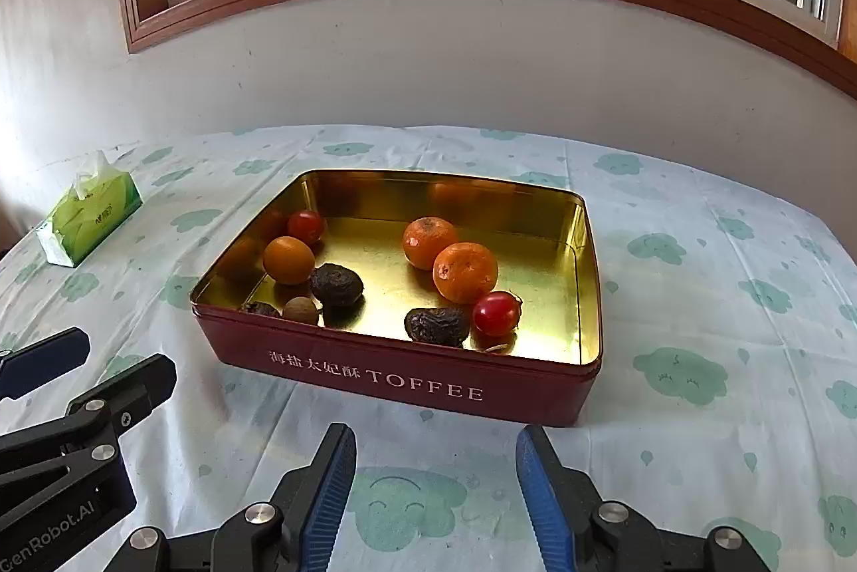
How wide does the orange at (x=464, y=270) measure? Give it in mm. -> around 42 millimeters
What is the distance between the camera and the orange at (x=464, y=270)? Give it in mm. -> around 257 millimeters
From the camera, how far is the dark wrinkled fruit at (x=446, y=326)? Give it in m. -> around 0.229 meters
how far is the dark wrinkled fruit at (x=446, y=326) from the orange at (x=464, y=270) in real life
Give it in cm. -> around 4.7 centimeters
